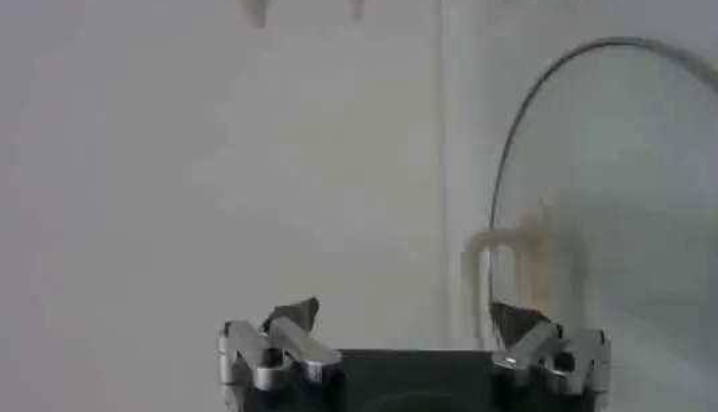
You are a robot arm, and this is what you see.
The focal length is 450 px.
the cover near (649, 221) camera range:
8 inches.
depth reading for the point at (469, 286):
20 inches.
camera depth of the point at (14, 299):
23 inches.
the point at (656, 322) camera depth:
8 inches.
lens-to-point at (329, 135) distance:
23 inches.
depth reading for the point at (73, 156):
23 inches.
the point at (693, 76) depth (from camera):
7 inches.
